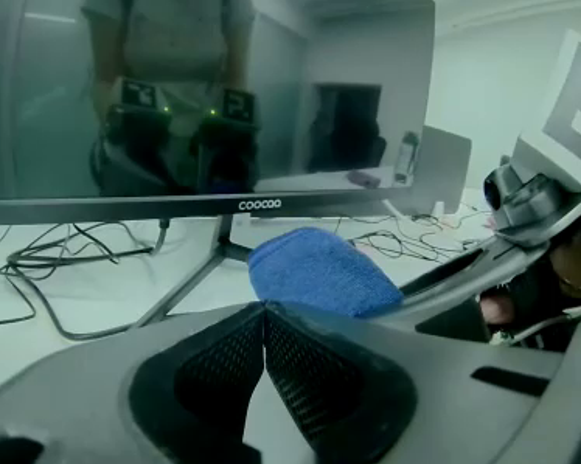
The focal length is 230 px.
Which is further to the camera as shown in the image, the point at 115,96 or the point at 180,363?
the point at 115,96

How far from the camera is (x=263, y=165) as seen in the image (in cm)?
19.4

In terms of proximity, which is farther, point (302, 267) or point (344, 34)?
point (344, 34)

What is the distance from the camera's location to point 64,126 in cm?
9.0

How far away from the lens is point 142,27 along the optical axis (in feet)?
0.299

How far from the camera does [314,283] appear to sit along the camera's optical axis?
0.135 meters

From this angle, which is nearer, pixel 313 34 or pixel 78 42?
pixel 78 42

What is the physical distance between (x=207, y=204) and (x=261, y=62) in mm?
121

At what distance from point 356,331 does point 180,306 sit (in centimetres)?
17.9

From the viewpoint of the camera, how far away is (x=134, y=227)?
332 mm

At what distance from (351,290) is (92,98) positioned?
0.613 feet

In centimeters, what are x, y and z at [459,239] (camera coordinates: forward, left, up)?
(53.0, -41.0, -3.2)

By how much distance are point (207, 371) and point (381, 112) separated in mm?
314

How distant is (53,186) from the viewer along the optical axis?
99 millimetres

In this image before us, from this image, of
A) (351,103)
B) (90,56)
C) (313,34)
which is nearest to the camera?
(90,56)

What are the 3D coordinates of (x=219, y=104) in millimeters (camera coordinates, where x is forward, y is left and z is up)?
(148, 50, 92)

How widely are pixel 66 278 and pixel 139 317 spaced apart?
0.347ft

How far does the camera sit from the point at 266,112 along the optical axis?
175mm

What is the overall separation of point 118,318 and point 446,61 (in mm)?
4135

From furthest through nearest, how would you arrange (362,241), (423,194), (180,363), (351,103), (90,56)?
(423,194)
(362,241)
(351,103)
(90,56)
(180,363)

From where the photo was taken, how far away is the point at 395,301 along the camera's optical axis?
12.1 cm

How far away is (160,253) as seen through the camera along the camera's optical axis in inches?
11.33

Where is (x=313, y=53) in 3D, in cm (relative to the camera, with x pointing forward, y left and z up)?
(17.6, -2.6, 16.1)
